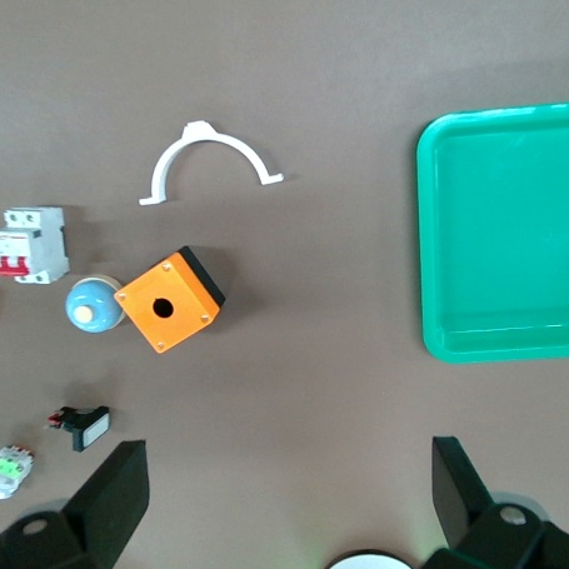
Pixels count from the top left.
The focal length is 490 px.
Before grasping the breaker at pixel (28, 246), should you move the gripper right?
no

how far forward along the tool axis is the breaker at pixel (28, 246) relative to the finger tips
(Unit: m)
Looks like 0.319 meters.

